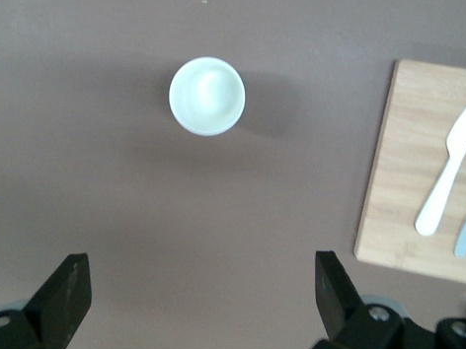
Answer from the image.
1. To aim the TCP right at the cup at (206, 97), is that up or down in the image?
Up.
2. If the end effector should aim straight at the wooden cutting board at (429, 95), what in-plane move is needed, in inches? Roughly is fine.
Right by 9 inches; up by 2 inches.
3. how far is the wooden cutting board at (429, 95) in front of gripper along the direction its pointing
Measure in inches. Roughly is fine.
10 inches.
4. How far in the gripper's pointing direction does the cup at (206, 97) lie beyond the fingertips, in inches? Roughly is fine.
11 inches.
